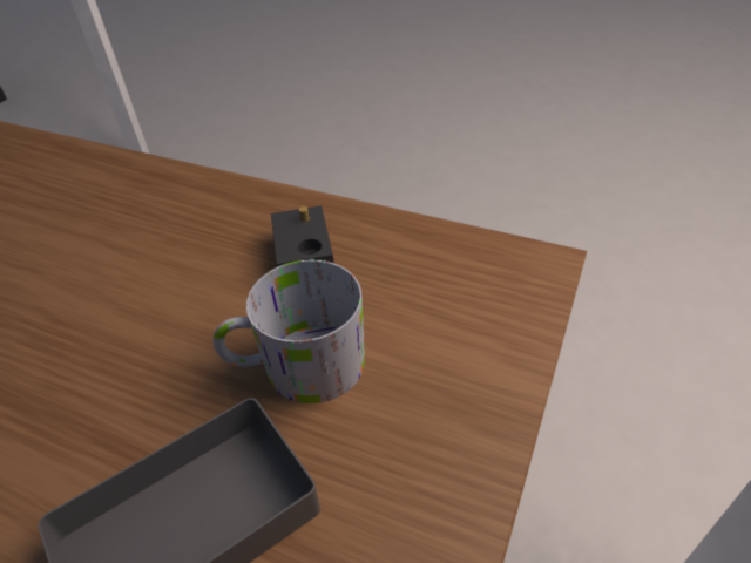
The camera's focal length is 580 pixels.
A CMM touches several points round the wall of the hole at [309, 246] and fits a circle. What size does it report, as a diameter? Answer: About 27 millimetres.
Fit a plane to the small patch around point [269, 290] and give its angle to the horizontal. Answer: About 89°.
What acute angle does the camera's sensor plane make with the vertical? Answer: About 43°.
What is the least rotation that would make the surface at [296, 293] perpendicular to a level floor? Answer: About 2°.
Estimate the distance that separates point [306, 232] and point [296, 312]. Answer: About 114 millimetres.
